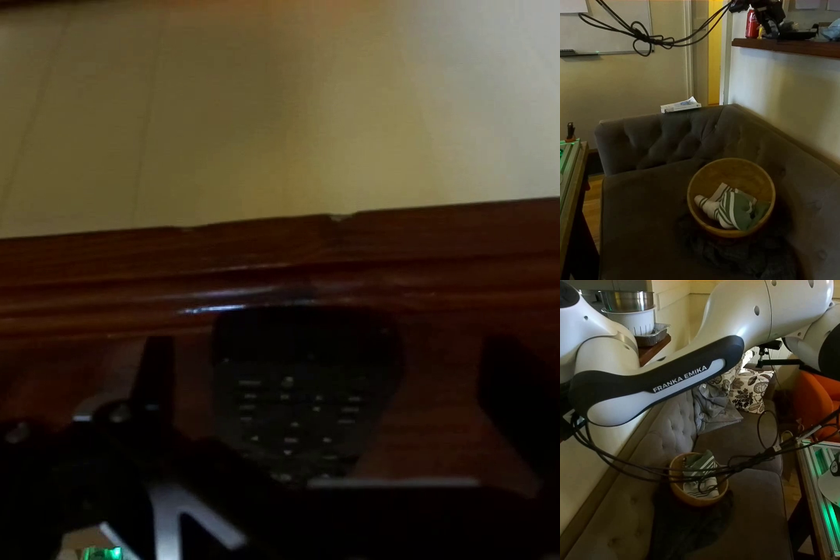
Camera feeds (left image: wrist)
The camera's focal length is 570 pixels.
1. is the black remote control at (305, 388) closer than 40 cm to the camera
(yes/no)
yes
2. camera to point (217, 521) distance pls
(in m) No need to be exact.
0.08 m
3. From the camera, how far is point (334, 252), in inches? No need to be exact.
7 in
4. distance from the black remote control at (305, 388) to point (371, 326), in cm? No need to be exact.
3 cm
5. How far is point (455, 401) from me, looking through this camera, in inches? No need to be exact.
9 in
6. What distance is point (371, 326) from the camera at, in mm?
178 mm
